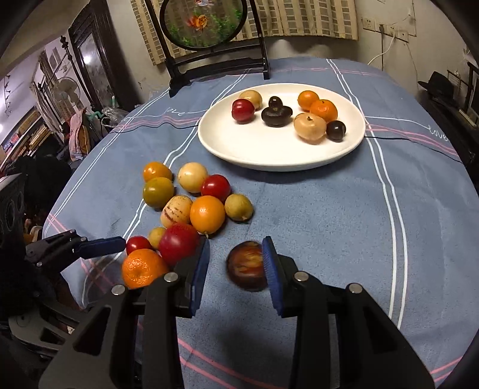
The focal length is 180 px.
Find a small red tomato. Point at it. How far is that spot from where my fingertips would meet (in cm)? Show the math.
Where the fingertips would meet: pixel (239, 246), depth ≈ 12.9 cm
Small red tomato: pixel (217, 187), depth ≈ 19.3 cm
Forward = object depth − fingertip depth = 19.3 − 12.9 = 6.4 cm
Right of the fingertips ≈ -2.2 cm
Down from the fingertips ≈ -4.6 cm
Total distance = √(forward² + right² + down²) = √(6.4² + (-2.2)² + (-4.6)²) = 8.2 cm
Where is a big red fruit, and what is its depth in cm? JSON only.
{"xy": [180, 241], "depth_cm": 14.7}
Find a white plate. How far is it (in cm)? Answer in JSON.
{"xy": [257, 146], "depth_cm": 25.1}
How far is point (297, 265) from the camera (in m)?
0.145
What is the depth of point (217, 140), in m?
0.268
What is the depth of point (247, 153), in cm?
24.4
